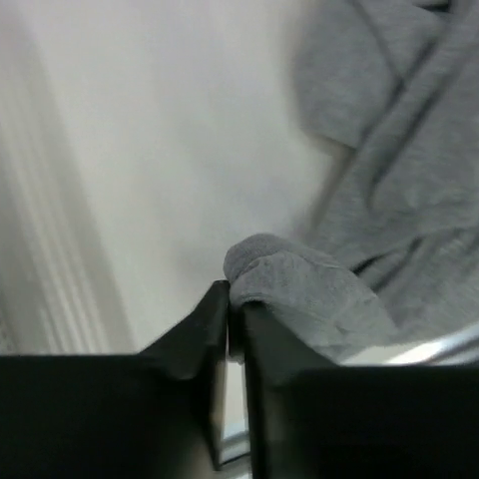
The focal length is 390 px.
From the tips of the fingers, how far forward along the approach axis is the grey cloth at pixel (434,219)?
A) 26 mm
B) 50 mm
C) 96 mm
C)
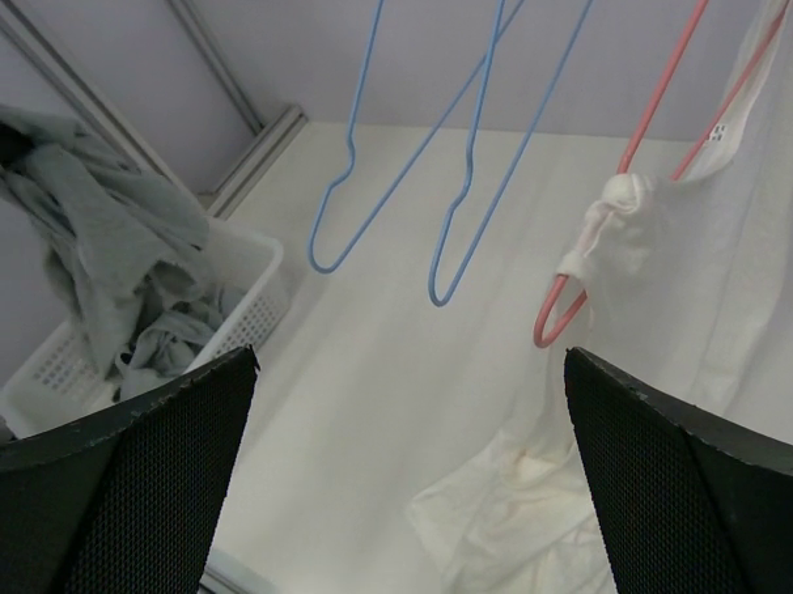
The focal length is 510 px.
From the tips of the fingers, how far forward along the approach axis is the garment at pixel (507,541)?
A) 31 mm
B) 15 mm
A)
